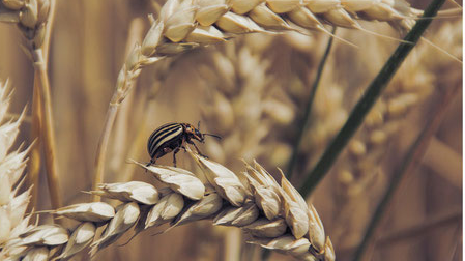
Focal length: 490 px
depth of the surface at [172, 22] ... 116 mm
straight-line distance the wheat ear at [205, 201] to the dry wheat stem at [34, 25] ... 62 mm
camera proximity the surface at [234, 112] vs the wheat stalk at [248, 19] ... the wheat stalk at [248, 19]
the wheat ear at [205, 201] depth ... 109 mm
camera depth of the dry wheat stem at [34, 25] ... 123 mm
